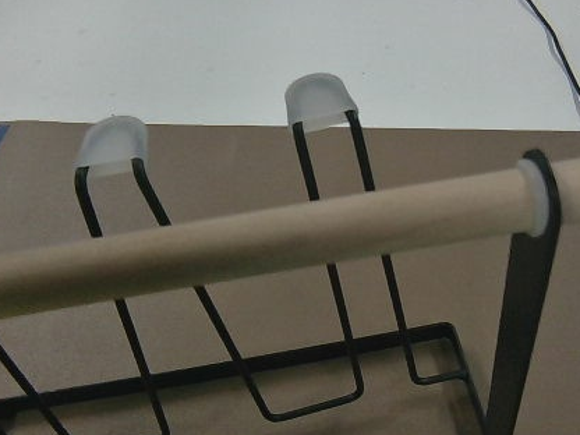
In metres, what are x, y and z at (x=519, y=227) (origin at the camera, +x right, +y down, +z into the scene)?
(0.048, 0.002, 0.133)

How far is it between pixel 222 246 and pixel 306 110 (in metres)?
0.070

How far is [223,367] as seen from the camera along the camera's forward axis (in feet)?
1.020

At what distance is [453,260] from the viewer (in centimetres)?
33.7

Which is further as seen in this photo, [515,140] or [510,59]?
[510,59]

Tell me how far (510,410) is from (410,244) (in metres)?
0.097

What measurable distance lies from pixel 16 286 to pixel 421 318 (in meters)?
0.218

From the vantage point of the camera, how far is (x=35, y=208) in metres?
0.413

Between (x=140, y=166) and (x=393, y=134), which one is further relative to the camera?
(x=393, y=134)

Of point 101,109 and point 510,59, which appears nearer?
point 510,59

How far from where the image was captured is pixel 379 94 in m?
0.597

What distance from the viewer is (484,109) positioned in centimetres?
56.3

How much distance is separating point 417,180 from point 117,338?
188 mm

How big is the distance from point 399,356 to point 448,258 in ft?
0.209

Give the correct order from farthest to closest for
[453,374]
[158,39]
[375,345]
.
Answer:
[158,39] → [375,345] → [453,374]

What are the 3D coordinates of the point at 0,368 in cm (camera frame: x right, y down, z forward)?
(-14.5, 7.7, 33.6)

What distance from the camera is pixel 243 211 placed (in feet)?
1.262

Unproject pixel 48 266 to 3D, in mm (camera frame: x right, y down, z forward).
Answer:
(-51, 10, 140)

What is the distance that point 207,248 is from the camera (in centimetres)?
13.8

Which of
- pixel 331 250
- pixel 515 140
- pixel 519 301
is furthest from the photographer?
pixel 515 140

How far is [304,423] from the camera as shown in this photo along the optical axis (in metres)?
0.291

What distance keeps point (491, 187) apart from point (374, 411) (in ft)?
0.601

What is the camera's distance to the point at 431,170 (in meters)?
0.381
